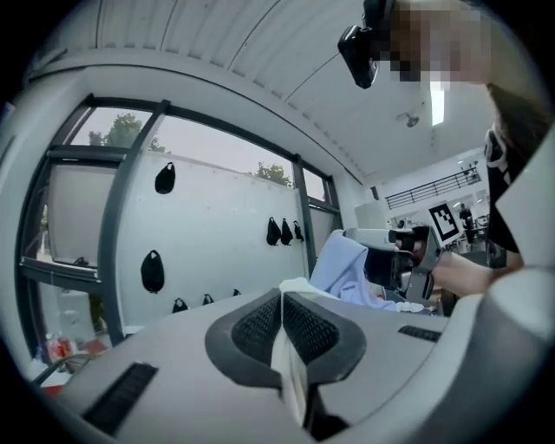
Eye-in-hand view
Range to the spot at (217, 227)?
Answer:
It's 0.9 metres away.
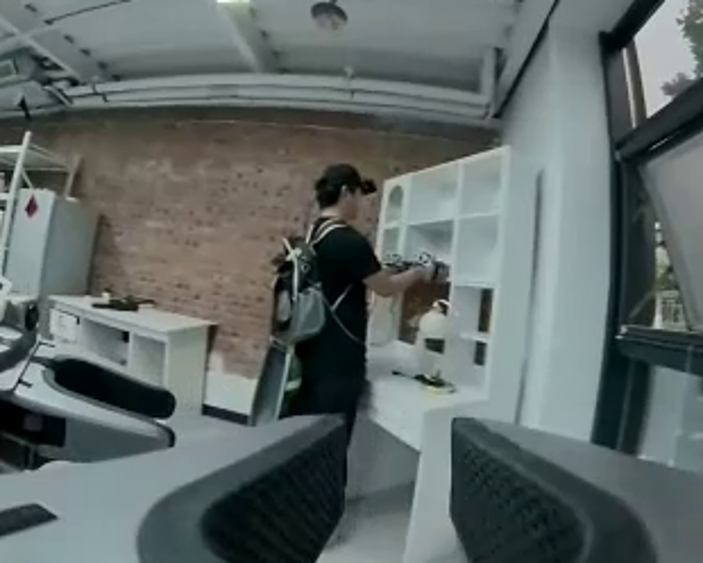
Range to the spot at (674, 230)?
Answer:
It's 1.0 metres away.
